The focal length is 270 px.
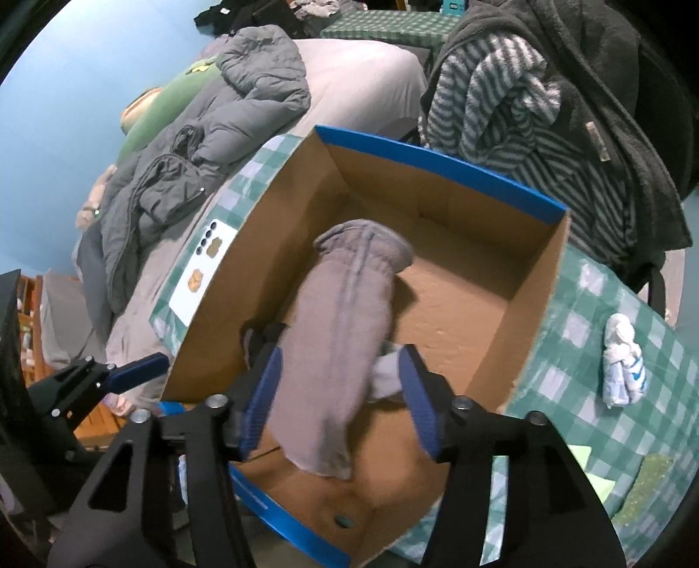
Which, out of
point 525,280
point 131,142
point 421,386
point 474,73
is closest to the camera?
point 421,386

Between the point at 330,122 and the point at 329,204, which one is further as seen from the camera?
the point at 330,122

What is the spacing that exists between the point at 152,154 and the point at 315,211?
115.5 centimetres

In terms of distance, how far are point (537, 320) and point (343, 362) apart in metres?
0.136

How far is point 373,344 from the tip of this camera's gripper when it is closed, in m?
0.072

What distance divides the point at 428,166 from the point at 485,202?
52 mm

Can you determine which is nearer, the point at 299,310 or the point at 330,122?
the point at 299,310

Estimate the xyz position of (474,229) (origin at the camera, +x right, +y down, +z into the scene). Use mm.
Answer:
(128, -51, 228)

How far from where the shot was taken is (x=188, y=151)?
76.3cm

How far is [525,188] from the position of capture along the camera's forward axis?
139 millimetres

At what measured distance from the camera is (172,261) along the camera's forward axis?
31.10 inches

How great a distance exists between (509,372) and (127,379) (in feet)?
0.821

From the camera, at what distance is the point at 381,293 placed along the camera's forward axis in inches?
8.03

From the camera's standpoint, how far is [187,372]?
21.8 cm

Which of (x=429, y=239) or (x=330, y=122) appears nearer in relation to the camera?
(x=429, y=239)

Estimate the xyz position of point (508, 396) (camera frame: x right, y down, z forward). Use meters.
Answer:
(0.091, 0.061, 0.115)

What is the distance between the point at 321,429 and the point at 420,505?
9.2 cm

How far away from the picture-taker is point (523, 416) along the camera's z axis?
18.9 cm

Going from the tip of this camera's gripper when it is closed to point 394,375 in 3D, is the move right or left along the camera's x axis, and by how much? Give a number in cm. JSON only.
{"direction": "right", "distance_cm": 4.2}

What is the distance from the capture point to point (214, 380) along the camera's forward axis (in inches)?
10.03

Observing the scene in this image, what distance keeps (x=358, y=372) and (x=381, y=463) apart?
0.121 m

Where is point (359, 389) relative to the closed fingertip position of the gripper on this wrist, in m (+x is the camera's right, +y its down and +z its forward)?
(0.015, 0.041, 0.060)

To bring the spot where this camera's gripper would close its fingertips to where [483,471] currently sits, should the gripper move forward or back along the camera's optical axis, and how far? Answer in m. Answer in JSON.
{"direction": "back", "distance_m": 0.081}

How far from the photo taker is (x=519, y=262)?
0.722 feet

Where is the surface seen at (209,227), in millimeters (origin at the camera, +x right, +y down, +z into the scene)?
(-198, -86, 377)

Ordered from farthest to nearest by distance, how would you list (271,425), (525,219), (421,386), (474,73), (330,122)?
(330,122)
(474,73)
(271,425)
(525,219)
(421,386)

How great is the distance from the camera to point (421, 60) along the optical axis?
931mm
